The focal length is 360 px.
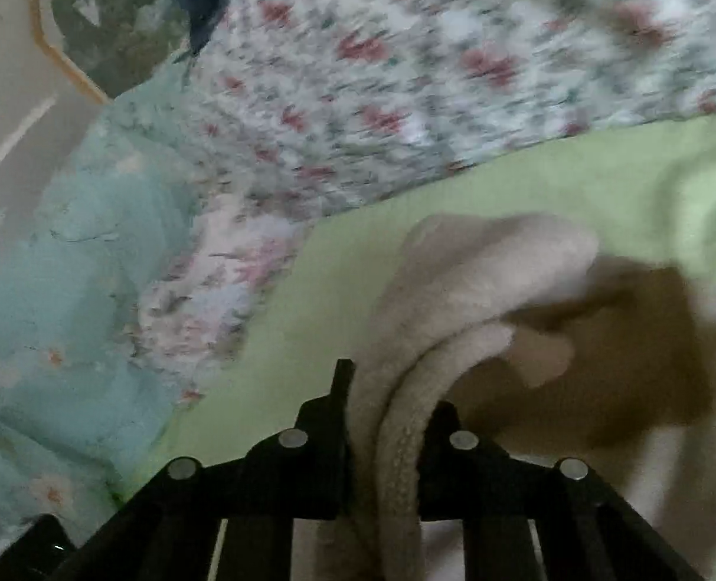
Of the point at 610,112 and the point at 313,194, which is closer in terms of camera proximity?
the point at 610,112

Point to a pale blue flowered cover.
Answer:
(54, 301)

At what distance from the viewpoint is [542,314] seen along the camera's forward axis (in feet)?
0.52

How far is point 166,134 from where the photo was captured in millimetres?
637

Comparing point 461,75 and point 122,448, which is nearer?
point 461,75

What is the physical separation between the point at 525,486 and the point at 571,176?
0.27 m

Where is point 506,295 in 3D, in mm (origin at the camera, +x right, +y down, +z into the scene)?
(42, 2, 97)

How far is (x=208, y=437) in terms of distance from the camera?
1.687 feet

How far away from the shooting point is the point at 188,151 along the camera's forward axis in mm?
641

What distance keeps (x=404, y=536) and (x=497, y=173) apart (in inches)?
12.98

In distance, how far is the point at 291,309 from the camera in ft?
1.69

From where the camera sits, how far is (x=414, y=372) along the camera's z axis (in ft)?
0.30

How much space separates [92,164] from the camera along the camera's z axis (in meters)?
0.56

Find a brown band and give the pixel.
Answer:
[643, 360]

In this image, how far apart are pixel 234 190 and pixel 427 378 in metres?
0.65

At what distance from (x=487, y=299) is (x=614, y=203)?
0.662 ft

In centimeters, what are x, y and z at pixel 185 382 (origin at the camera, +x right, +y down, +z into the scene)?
(-33.8, 18.1, 63.9)

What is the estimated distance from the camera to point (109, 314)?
22.87 inches

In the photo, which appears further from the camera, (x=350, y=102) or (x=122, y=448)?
(x=122, y=448)
